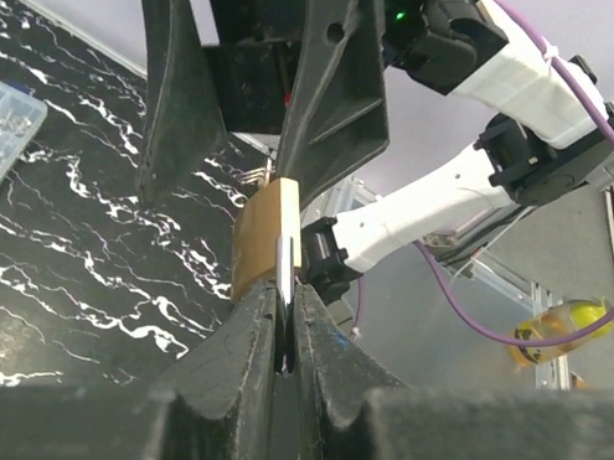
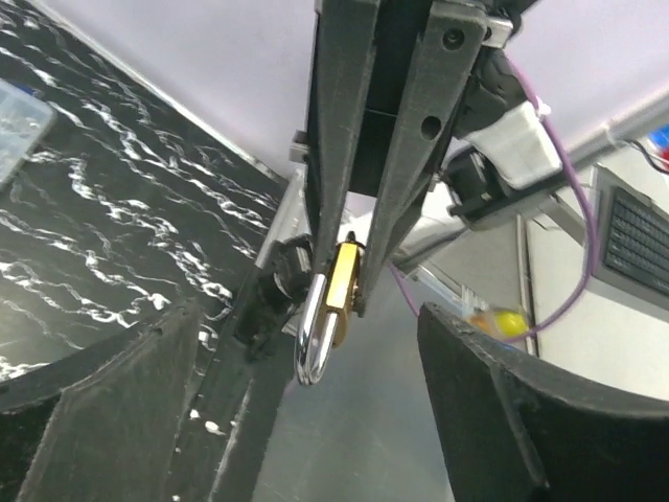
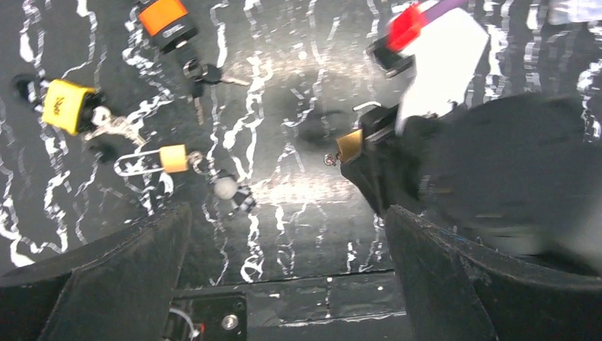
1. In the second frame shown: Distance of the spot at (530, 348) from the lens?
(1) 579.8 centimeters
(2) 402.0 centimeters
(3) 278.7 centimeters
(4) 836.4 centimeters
3
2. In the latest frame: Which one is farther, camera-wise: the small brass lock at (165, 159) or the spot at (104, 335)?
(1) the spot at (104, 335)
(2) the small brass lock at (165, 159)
2
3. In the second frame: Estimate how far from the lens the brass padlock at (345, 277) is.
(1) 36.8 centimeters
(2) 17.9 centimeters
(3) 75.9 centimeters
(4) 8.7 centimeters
2
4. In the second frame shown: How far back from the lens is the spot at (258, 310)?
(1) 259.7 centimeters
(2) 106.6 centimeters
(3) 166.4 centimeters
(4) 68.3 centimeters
4
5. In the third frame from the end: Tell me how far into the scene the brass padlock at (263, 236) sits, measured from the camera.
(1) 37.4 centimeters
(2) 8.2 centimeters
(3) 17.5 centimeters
3
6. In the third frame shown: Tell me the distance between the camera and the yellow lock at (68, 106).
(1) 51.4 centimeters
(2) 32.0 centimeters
2
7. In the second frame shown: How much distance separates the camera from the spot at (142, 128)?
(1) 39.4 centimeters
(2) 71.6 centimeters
2
